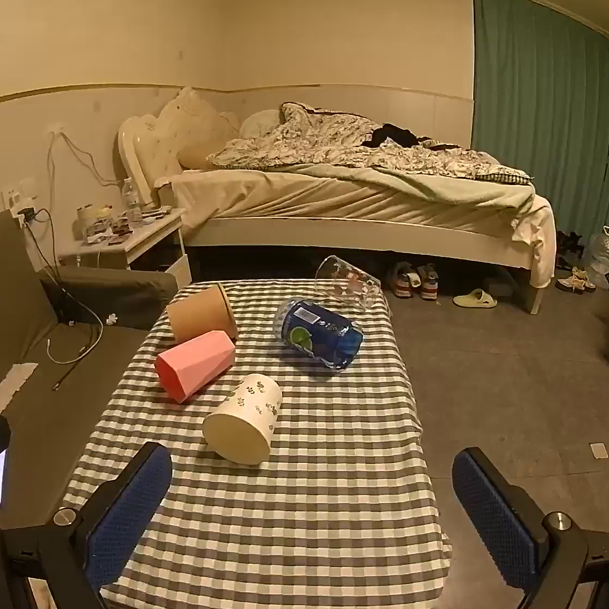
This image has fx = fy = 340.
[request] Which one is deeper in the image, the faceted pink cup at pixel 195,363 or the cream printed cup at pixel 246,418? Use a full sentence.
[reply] In terms of distance to the camera, between the cream printed cup at pixel 246,418 and the faceted pink cup at pixel 195,363 the larger belongs to the faceted pink cup.
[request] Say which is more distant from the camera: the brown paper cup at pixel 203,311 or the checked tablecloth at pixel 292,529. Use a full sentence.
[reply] Of the brown paper cup at pixel 203,311 and the checked tablecloth at pixel 292,529, the more distant from the viewpoint is the brown paper cup.
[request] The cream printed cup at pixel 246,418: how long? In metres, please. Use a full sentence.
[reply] In real life, the cream printed cup at pixel 246,418 is about 0.096 meters long.
